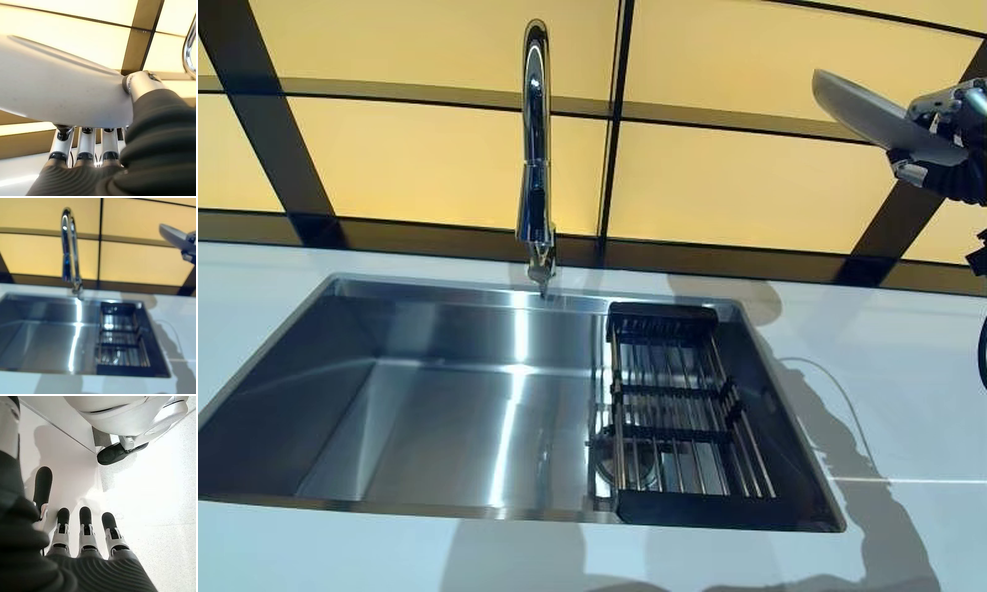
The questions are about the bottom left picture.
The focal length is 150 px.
Of the pale floor at 175,501 and the spot at pixel 93,468, which has the smaller depth?
(A) the spot at pixel 93,468 (B) the pale floor at 175,501
Answer:
A
Distance from camera to the spot at pixel 179,475: does it exceed 32 cm?
(A) Yes (B) No
Answer:
A
Work out which of the spot at pixel 40,403 and the spot at pixel 133,451 is closer to the camera.
(A) the spot at pixel 133,451 (B) the spot at pixel 40,403
Answer:
B
Which of these is closer to the viewer: the spot at pixel 32,401 or the spot at pixel 194,575?
(A) the spot at pixel 194,575 (B) the spot at pixel 32,401
Answer:
B
what depth is the spot at pixel 148,468 at
(A) 123 cm (B) 59 cm
Answer:
B
Now find how far the pale floor at 175,501 is from the spot at pixel 148,468.
(A) 4 cm (B) 7 cm (C) 28 cm (D) 14 cm
Answer:
D
